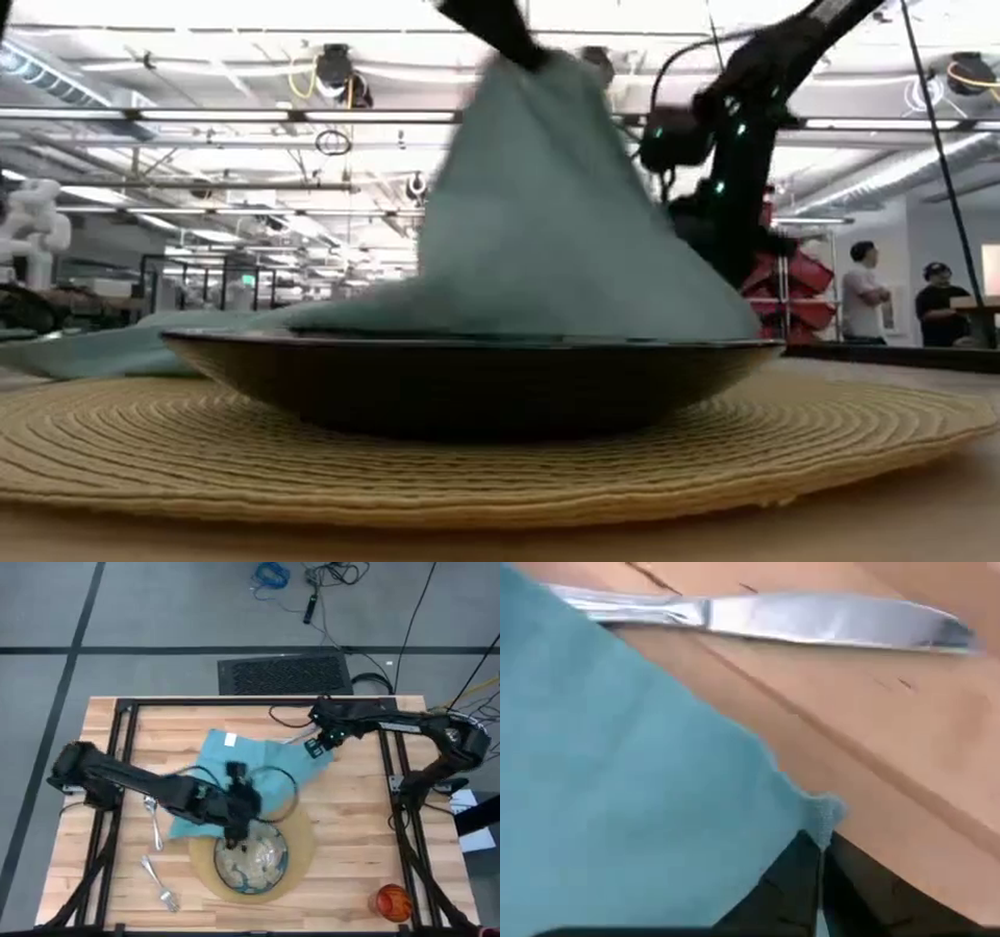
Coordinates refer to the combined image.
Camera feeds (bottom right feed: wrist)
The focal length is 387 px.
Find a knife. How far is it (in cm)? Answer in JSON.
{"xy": [789, 616], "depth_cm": 15.1}
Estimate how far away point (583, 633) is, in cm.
14.7
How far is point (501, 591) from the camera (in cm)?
14.3
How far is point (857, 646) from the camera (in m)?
0.157
